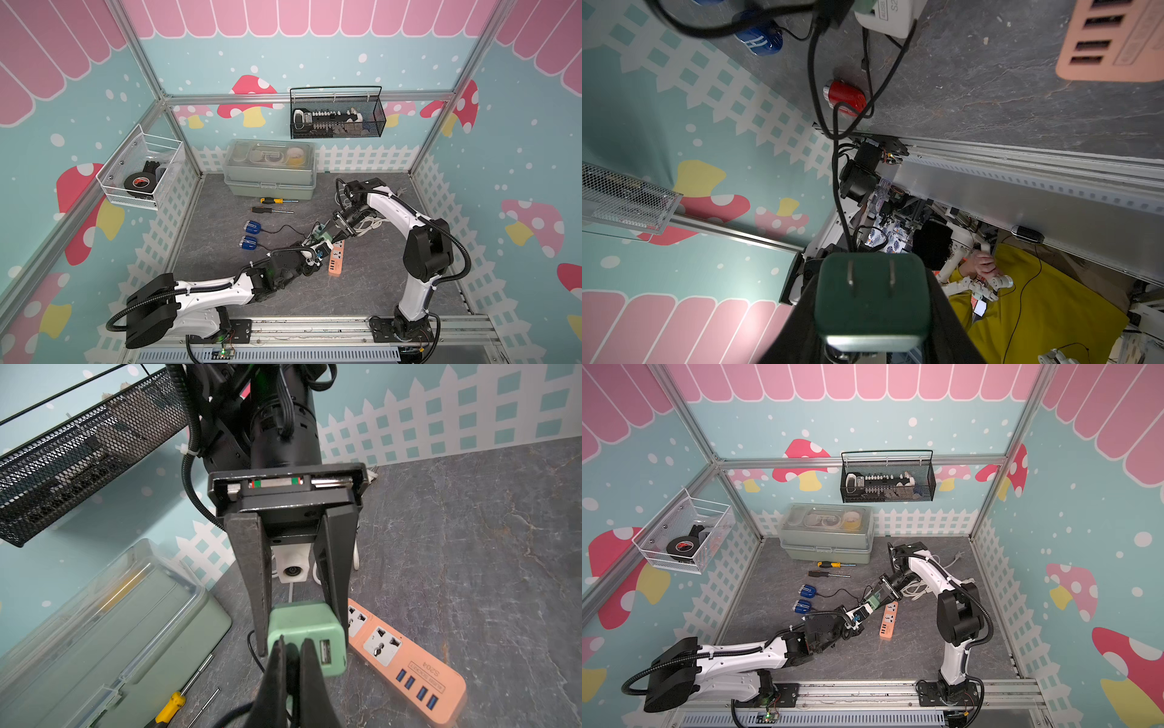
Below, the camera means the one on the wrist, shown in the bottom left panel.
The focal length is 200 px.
How far sideways must you move the gripper to be aligned with the USB port located at (325,652), in metres?
=> Right 0.016 metres.
What's the z-distance of the USB port located at (325,652) from the camera, in metres?
=> 0.106 metres.
Gripper aimed at the green adapter located at (306,621), within 0.02 metres? (Y/N)
=> Y.
